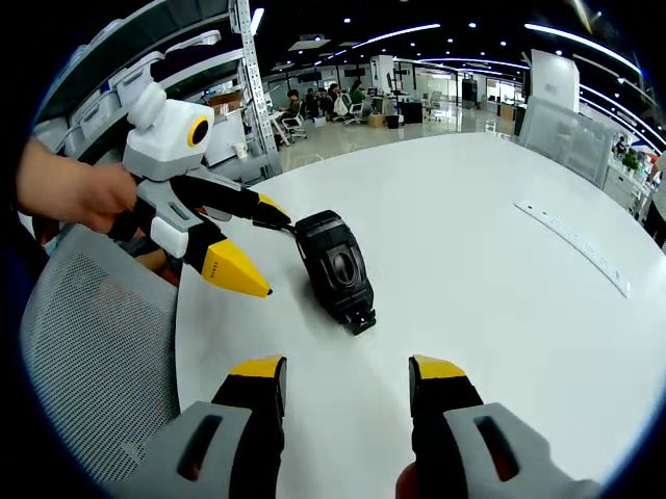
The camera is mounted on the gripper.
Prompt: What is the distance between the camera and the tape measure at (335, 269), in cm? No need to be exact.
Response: The depth is 19 centimetres.

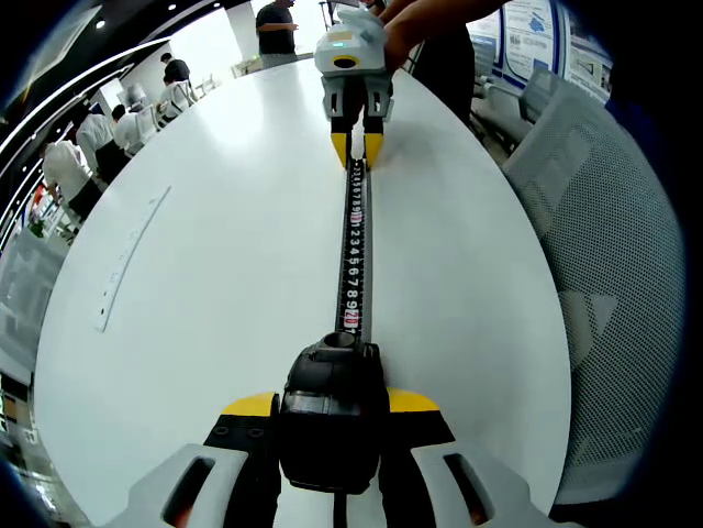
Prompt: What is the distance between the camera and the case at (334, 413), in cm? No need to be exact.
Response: The depth is 8 centimetres.

